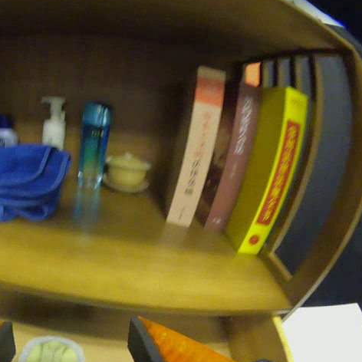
Tell me how far into the scene the pale book seen at [197, 147] sits, measured from the camera.
A: 36.4 centimetres B: 65.9 centimetres
A: 36.4 centimetres
Tell me how far into the scene the yellow book seen at [269, 170] sits, measured from the camera.
A: 33.7 centimetres B: 23.0 centimetres C: 15.7 centimetres
A: 33.7 centimetres
Tell me how far into the scene the countertop seen at [76, 261] sits, measured from the camera.
A: 73.9 centimetres B: 41.2 centimetres C: 22.9 centimetres
C: 22.9 centimetres
Tell me how far into the scene the dark red book seen at [234, 155] sits, measured from the camera.
A: 18.3 centimetres B: 26.4 centimetres C: 55.2 centimetres D: 38.2 centimetres
D: 38.2 centimetres
Tell me how far into the scene the blue towel seen at [3, 182] sits, measured from the camera.
A: 25.7 centimetres B: 55.6 centimetres
A: 25.7 centimetres
Tell me how far into the scene pixel [152, 350] sits, measured from the camera.
A: 5.1 centimetres B: 9.4 centimetres
B: 9.4 centimetres
distance from camera to pixel [235, 345]?
A: 29.4 centimetres B: 15.5 centimetres
A: 29.4 centimetres
